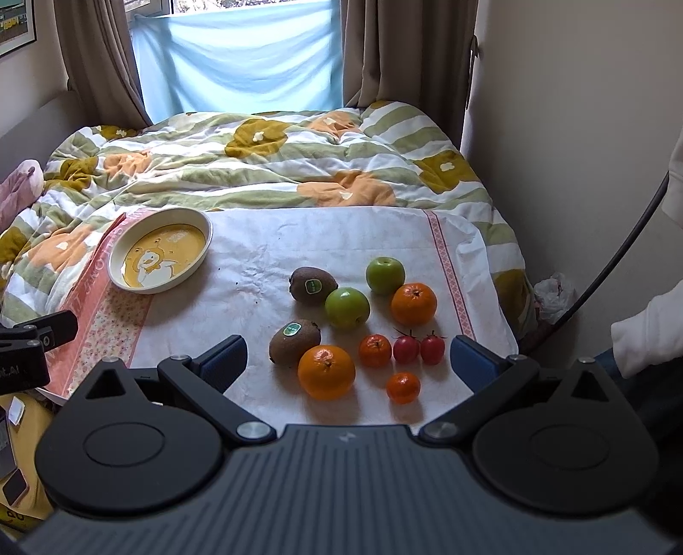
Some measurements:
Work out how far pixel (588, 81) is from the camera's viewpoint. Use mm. 574 mm
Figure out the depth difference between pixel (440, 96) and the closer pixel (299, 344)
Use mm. 1028 mm
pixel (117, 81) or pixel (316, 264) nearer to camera pixel (316, 264)
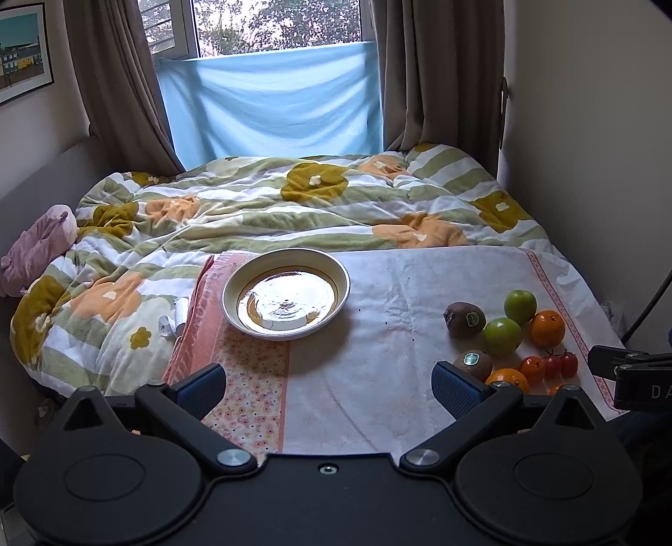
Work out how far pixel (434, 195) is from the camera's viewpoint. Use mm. 1066 mm
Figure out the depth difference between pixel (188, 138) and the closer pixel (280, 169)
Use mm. 285 mm
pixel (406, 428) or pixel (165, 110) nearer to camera pixel (406, 428)
